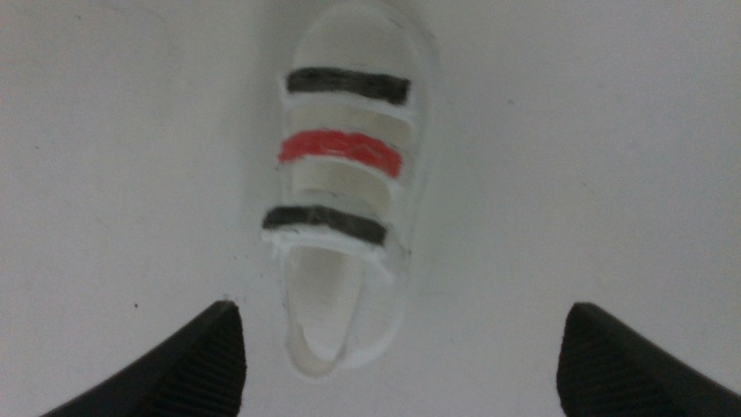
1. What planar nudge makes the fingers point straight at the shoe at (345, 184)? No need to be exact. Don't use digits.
left: thirteen millimetres / up: twenty-five millimetres
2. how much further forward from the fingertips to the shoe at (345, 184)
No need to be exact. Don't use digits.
forty-seven millimetres
